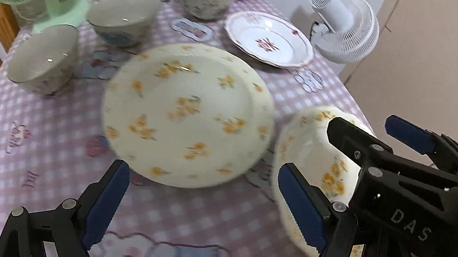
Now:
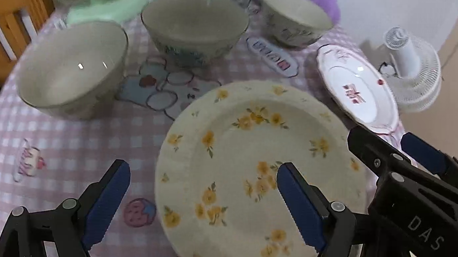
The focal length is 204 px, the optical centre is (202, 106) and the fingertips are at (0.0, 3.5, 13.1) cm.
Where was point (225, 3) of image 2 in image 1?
out of view
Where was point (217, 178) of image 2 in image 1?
[146, 110]
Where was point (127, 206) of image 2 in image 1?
[87, 142]
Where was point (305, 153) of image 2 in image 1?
[215, 88]
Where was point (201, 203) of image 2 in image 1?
[134, 125]
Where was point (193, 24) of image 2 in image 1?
[125, 17]
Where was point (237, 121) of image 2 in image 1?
[157, 72]
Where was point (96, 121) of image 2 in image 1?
[64, 95]
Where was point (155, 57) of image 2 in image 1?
[101, 47]
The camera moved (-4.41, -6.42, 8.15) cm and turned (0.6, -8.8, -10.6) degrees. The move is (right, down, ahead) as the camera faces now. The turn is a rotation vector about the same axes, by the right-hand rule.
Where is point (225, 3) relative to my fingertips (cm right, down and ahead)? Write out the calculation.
In image 1: out of view, so can't triangulate
Estimated depth ≈ 24.7 cm
Right of the camera ≈ 3.0 cm
Down from the camera ≈ -13.8 cm
Offset = (right, down, depth) - fingertips = (3.0, -13.8, 24.7) - (0.0, 3.5, 13.1) = (3.0, -17.3, 11.6) cm
Is that point where the fingertips would close? no
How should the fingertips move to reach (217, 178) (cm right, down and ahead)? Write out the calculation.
In image 1: (146, 110)
Lens distortion: small
Without the rotation = (146, 110) rotated by (-0.6, 8.8, 10.6) degrees = (178, 105)
Disparity in y = 105 - 178 = -73 px
Pixels from centre = 105 - 106 = -1 px
Depth = (focal length × move down - pixels from centre × move ahead) / disparity = (204 × (-6.42) - (-1) × 8.15) / (-73) = (-1309.68 - (-8.15)) / (-73) = -1301.53 / (-73) = 17.8 cm
Right of the camera ≈ 1.3 cm
Down from the camera ≈ 6.5 cm
Offset = (right, down, depth) - fingertips = (1.3, 6.5, 17.8) - (0.0, 3.5, 13.1) = (1.3, 3.0, 4.7) cm
Is that point where the fingertips would close? no
